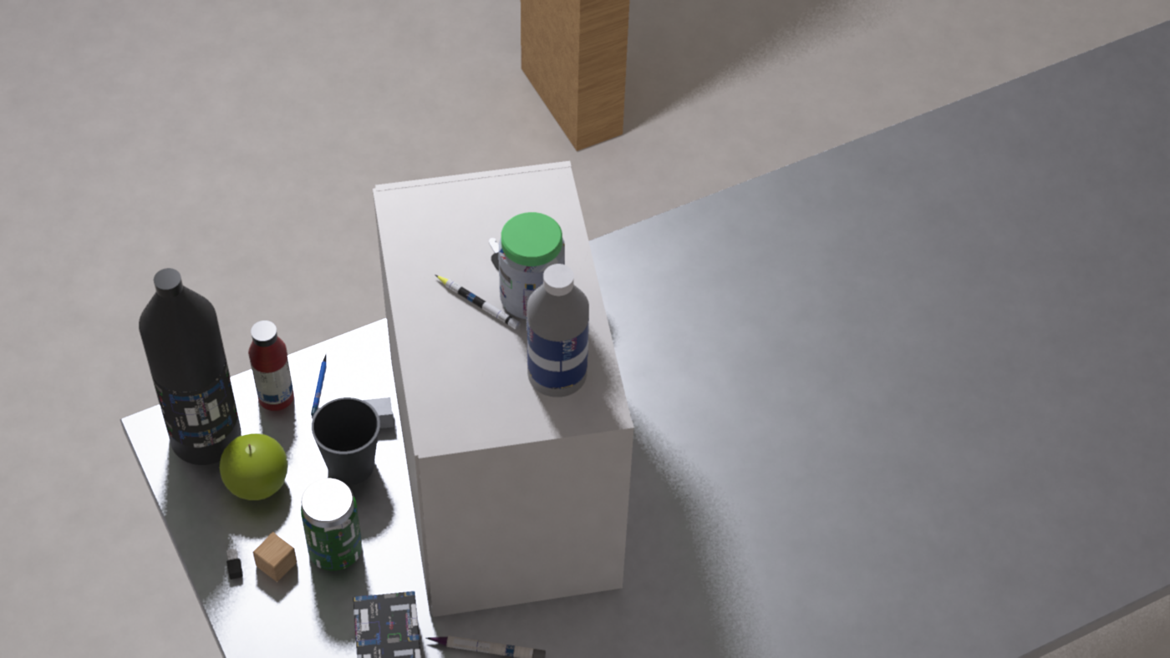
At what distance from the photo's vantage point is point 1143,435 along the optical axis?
7.927ft

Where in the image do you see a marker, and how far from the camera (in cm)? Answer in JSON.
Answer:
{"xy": [489, 647], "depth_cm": 220.9}

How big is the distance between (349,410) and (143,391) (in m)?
1.273

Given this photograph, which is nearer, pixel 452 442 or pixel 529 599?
pixel 452 442

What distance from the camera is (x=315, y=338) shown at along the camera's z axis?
3.577 m

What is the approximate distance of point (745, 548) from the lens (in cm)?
230.8

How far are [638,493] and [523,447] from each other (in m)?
0.387

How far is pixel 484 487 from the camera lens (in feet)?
6.697

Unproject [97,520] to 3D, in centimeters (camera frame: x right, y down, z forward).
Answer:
(-83.8, 33.0, 333.6)

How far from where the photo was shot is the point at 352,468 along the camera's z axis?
7.576 ft

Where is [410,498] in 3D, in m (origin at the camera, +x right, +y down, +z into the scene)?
(-0.210, 0.204, 2.341)

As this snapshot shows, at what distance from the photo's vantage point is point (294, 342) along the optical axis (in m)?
3.570

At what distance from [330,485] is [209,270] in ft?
5.046

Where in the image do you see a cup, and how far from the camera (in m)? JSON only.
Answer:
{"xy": [347, 437], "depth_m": 2.368}

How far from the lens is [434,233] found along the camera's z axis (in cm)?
215.3

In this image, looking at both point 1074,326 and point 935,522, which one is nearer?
point 935,522

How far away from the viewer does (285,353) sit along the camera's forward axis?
7.701 feet

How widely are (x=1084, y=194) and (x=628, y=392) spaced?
713mm

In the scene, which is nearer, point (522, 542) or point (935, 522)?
point (522, 542)
